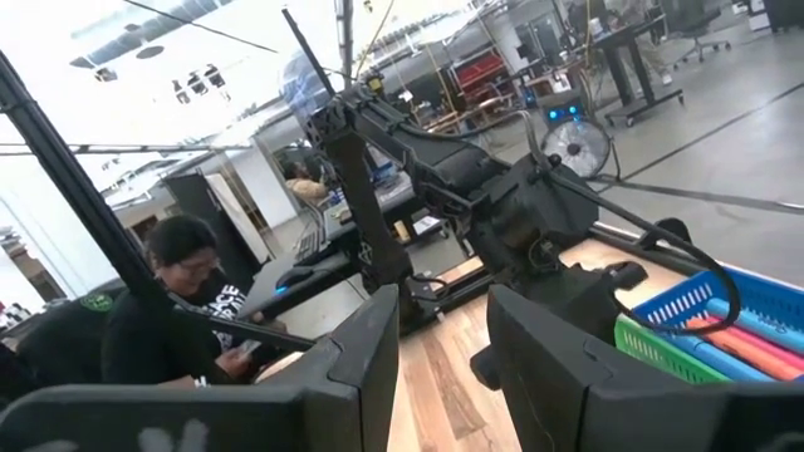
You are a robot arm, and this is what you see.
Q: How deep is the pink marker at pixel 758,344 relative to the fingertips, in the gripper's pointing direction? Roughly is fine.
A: That'd be 21 centimetres.
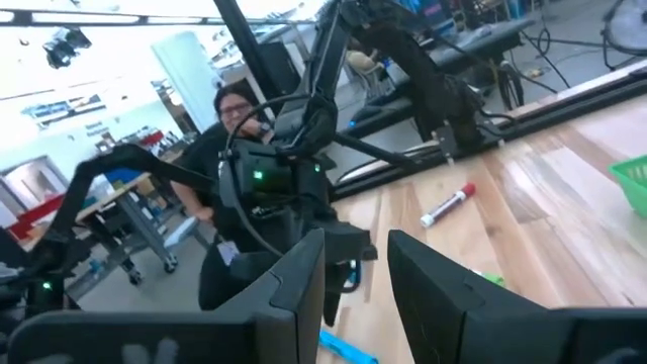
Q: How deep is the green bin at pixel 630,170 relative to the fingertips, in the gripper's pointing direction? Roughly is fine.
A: That'd be 27 centimetres.
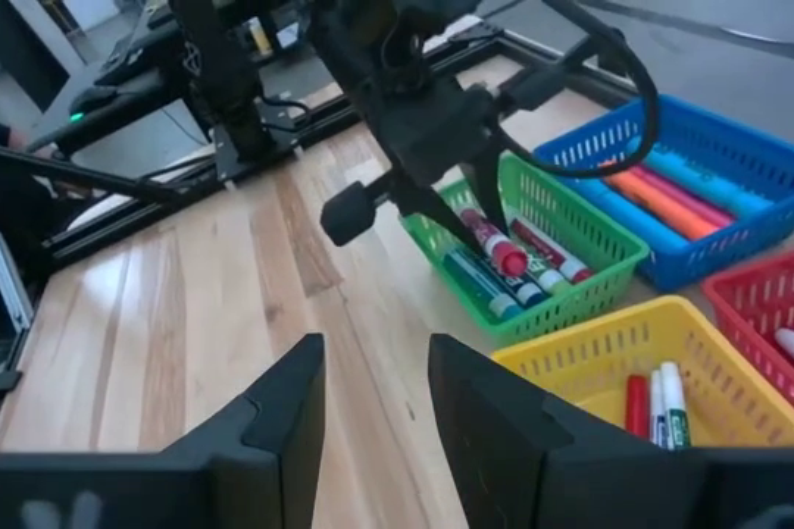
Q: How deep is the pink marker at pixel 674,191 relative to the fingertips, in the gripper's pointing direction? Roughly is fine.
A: That'd be 25 centimetres.
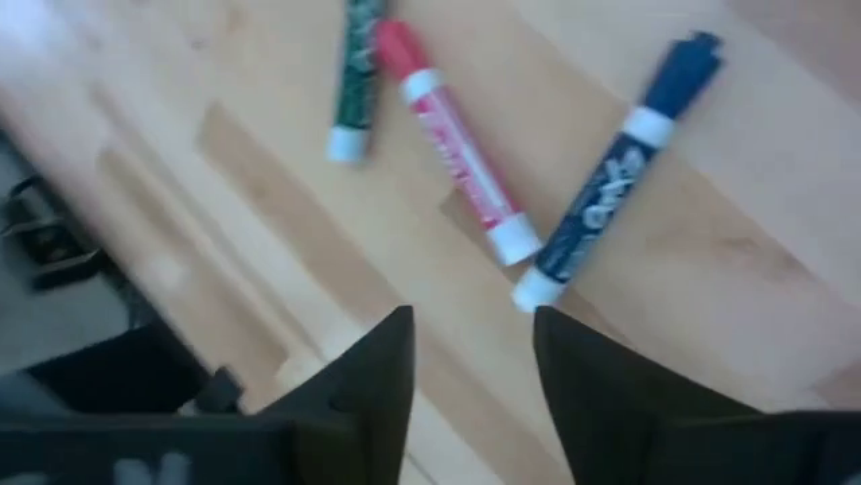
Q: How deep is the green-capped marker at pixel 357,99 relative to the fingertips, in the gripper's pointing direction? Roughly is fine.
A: That'd be 12 centimetres.
